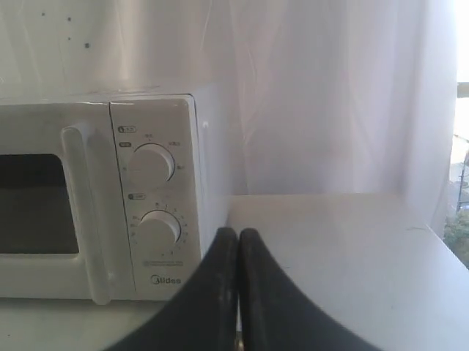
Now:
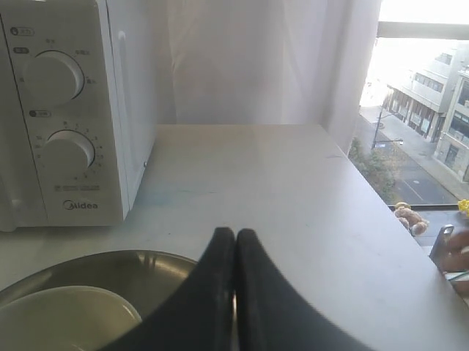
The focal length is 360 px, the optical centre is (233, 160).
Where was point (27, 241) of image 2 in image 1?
[117, 314]
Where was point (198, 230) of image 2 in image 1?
hidden
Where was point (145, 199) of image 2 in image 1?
hidden
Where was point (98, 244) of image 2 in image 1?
hidden
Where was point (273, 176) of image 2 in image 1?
[351, 250]
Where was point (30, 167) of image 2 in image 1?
[125, 243]
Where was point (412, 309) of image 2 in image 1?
out of view
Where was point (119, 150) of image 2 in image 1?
[201, 227]
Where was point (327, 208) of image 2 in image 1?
[414, 288]
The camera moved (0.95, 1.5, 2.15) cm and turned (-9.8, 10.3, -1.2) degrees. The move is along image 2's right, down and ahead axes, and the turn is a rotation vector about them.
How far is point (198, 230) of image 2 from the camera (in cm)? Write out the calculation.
Same point in image 1: hidden, so can't triangulate
Estimated depth: about 42.0 cm
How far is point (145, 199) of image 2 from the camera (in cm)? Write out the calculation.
Same point in image 1: hidden, so can't triangulate
Estimated depth: about 47.8 cm
